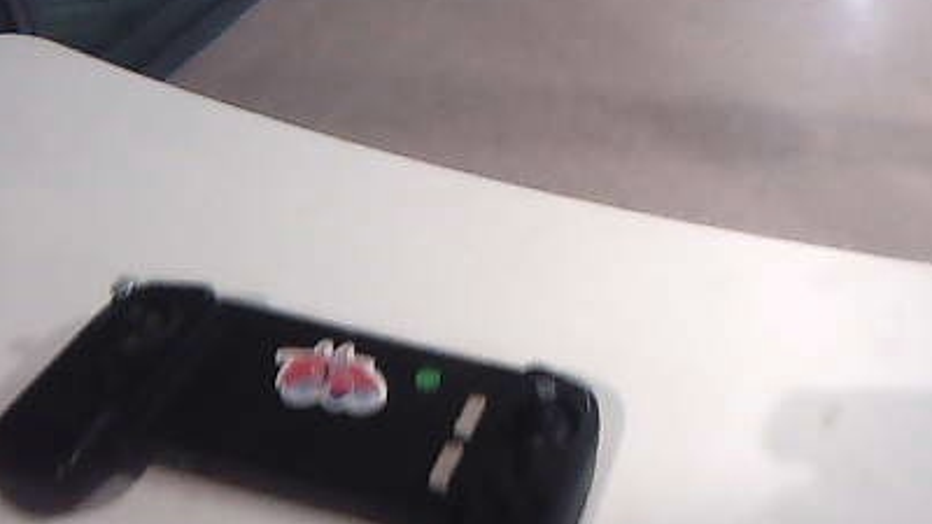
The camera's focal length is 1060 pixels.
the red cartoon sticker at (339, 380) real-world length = 4.3 cm
